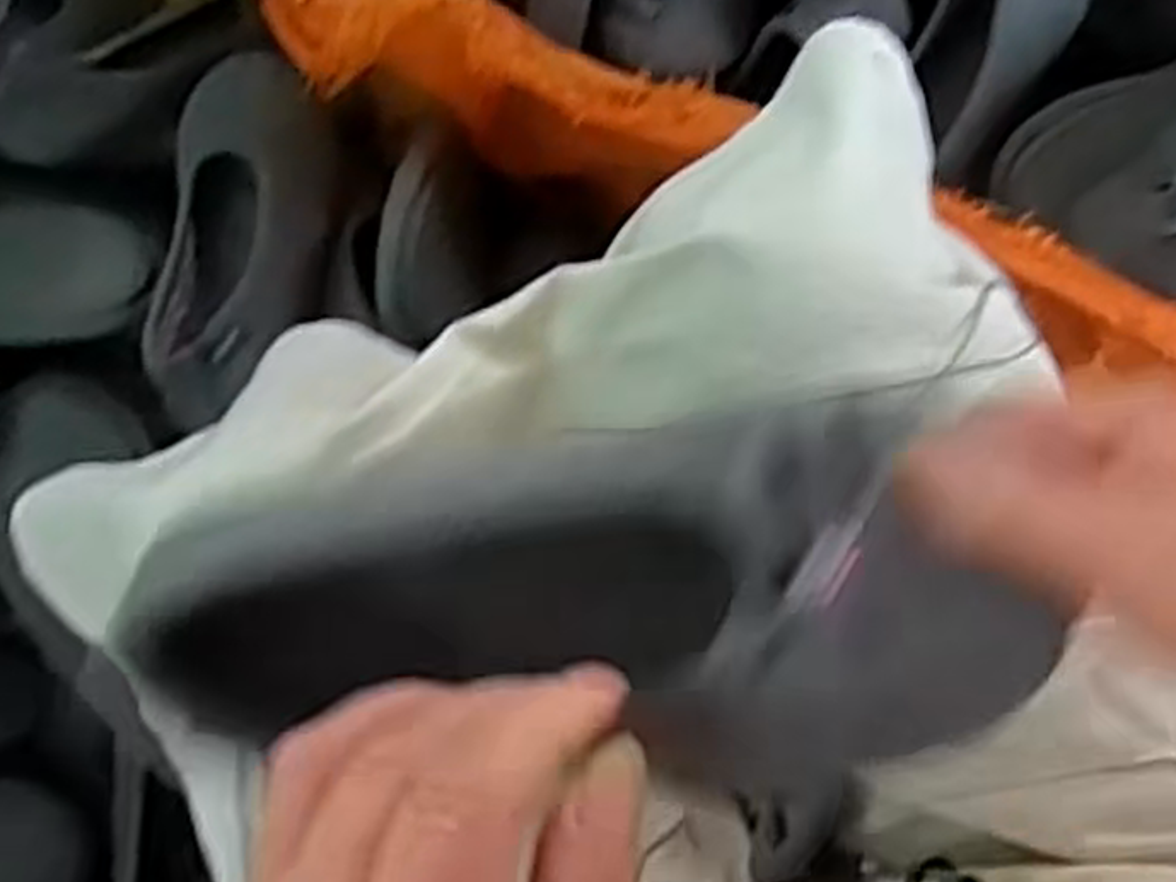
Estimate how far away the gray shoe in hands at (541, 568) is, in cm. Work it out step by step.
Endpoints: (197, 722), (1031, 586)
Physical size ≈ 20.8 cm
Size in pixels = √((1031 - 197)² + (722 - 586)²) = 845 px
Focal length ≈ 1280 px
Distance = focal length × physical size / size in pixels = 1280 × 20.8 / 845 = 31.5 cm
